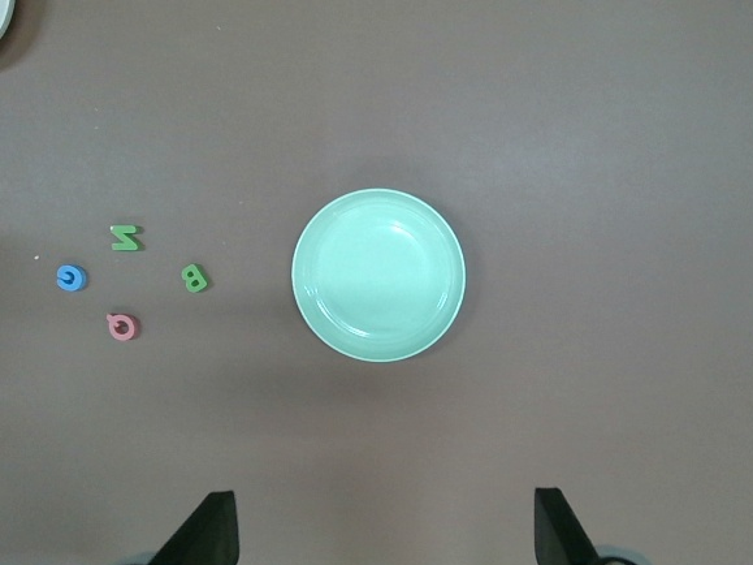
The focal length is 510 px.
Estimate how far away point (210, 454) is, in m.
0.65
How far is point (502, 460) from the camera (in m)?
0.64
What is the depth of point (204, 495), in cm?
66.2
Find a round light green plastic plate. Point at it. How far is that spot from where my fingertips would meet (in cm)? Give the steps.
Where the fingertips would meet: at (386, 498), depth ≈ 16.4 cm
Round light green plastic plate: at (377, 266), depth ≈ 59.3 cm
Ahead = object depth - fingertip depth = 59.3 - 16.4 = 42.9 cm
Right of the fingertips ≈ -3.8 cm
Down from the fingertips ≈ -11.7 cm
Total distance = sqrt(ahead^2 + right^2 + down^2) = sqrt(42.9^2 + (-3.8)^2 + (-11.7)^2) = 44.6 cm
